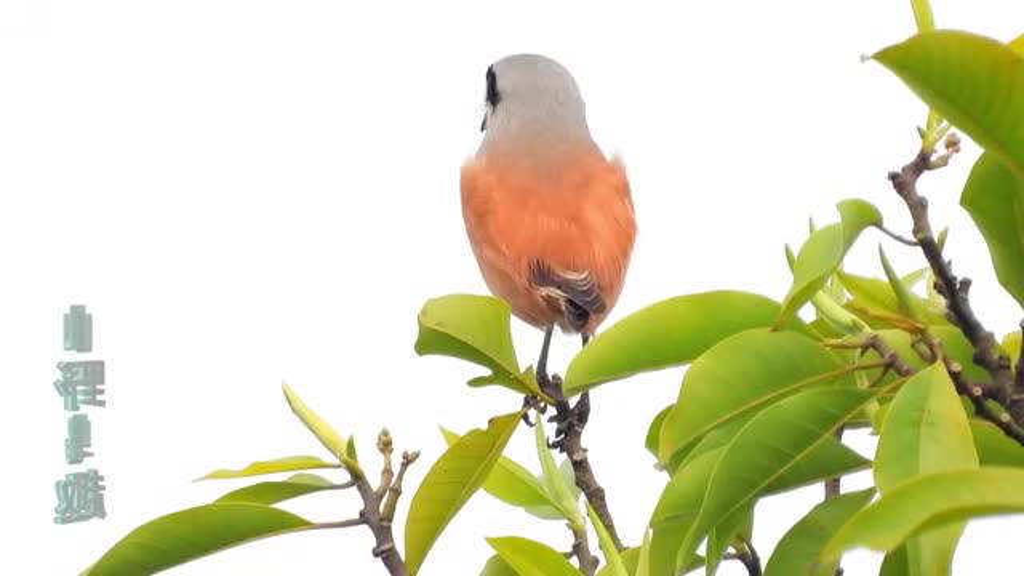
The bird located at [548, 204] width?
~59 mm
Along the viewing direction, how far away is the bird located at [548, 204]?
~750 mm
